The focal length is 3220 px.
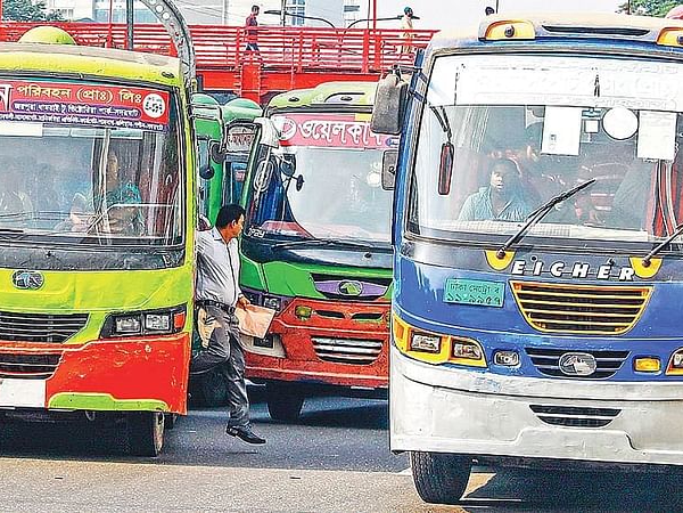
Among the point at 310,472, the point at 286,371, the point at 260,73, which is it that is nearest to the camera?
the point at 310,472

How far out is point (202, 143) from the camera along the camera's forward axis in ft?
99.5

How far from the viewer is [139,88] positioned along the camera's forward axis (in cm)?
2035

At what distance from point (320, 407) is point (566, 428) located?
13.9 meters

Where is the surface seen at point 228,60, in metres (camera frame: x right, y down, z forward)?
(-2.52, -4.35, 71.73)

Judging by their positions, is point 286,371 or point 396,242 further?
point 286,371

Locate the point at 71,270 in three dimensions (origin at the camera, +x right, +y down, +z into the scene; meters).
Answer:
(-1.62, 0.09, 19.25)

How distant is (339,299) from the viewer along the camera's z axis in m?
24.5

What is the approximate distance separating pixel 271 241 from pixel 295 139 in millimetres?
1047

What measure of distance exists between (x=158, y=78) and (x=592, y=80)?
4.39 metres

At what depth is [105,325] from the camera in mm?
19391

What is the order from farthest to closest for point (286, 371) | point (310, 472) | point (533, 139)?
point (286, 371) > point (310, 472) > point (533, 139)

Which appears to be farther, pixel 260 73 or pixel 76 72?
pixel 260 73

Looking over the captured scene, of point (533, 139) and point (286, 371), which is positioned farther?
point (286, 371)

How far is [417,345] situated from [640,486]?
4.41 m

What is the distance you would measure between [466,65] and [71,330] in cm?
345

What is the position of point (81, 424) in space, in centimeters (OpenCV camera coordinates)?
(-192, 124, 2378)

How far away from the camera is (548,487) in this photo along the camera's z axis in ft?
65.8

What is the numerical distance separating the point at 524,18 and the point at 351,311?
746 cm

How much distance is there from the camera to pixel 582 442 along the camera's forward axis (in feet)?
52.5

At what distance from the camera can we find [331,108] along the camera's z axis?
26.0m

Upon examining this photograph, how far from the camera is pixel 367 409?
29.6 m

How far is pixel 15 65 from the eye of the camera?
794 inches
